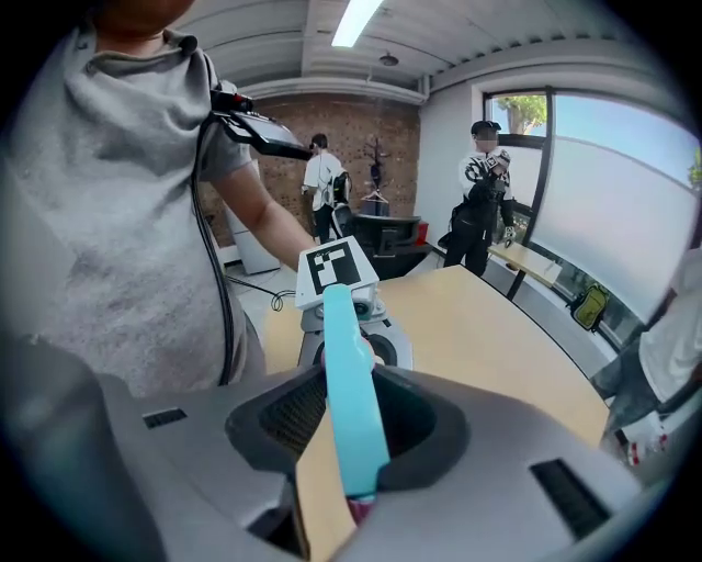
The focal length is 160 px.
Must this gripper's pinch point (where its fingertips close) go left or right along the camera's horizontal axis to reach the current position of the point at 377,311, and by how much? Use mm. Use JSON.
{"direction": "right", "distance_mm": 40}

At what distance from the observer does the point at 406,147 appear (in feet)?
7.673

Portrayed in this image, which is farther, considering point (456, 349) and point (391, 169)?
point (391, 169)

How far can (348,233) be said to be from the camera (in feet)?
2.338

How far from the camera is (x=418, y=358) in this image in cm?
41.9

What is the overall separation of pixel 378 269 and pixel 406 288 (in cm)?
14.2

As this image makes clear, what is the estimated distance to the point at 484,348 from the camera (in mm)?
413

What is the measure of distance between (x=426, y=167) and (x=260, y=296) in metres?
3.315

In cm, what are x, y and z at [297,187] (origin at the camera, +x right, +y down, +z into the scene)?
(-80.7, -154.0, 234.9)

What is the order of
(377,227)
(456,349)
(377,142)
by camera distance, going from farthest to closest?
1. (377,142)
2. (377,227)
3. (456,349)

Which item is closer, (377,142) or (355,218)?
(355,218)

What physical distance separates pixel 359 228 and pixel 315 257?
52.6 cm

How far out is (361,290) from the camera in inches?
6.86

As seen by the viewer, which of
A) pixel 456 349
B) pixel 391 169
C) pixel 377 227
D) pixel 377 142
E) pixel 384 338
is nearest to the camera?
pixel 384 338

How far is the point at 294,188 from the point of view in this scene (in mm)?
2348

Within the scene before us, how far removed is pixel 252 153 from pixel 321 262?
9.526 ft

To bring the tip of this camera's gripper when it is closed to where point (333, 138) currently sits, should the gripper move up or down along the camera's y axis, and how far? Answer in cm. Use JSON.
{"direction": "up", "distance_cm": 230.4}

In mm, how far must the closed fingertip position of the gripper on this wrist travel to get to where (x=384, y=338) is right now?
85

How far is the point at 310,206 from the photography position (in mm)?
2574

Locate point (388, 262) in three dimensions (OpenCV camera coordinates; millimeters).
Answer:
(169, -91, 686)

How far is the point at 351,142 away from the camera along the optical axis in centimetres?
215.8

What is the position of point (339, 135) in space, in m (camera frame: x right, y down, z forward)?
(-0.144, -2.309, 2.065)

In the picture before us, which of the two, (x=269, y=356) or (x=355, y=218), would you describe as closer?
(x=269, y=356)

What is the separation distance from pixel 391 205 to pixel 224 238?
2.990 meters

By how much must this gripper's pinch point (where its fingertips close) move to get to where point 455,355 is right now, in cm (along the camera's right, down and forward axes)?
(31.7, 15.2, 30.6)

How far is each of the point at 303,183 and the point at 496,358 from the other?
9.579 feet

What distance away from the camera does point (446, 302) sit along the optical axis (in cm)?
59.5
